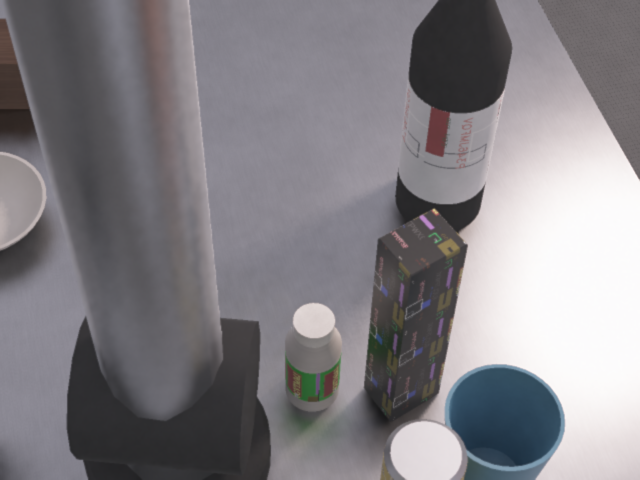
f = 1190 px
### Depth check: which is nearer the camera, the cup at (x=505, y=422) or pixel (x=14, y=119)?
The cup at (x=505, y=422).

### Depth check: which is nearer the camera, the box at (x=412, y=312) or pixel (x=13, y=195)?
The box at (x=412, y=312).

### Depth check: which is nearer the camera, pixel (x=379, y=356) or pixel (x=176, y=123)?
Pixel (x=176, y=123).

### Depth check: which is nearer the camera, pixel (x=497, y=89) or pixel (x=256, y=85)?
Pixel (x=497, y=89).

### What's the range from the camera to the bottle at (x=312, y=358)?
86.4 centimetres.

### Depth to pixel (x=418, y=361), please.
86.4 centimetres.

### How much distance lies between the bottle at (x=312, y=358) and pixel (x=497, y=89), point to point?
24.8 centimetres.

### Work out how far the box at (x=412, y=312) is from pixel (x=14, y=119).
48.3 centimetres.

